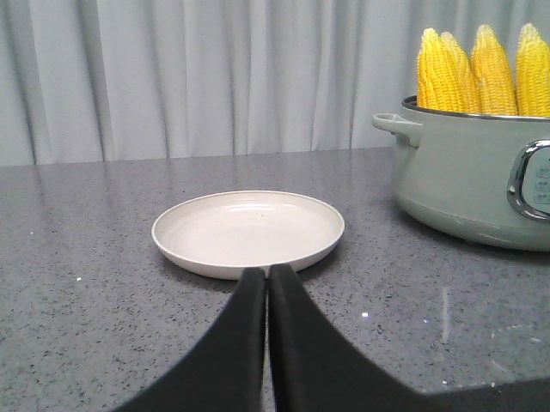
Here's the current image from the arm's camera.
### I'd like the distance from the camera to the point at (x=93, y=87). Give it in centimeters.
79.4

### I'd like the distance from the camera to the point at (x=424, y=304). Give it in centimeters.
34.5

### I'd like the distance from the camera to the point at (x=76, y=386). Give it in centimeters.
26.9

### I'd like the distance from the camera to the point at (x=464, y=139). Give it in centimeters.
40.0

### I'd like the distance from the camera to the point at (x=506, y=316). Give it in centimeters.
32.8

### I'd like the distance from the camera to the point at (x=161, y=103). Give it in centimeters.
81.9

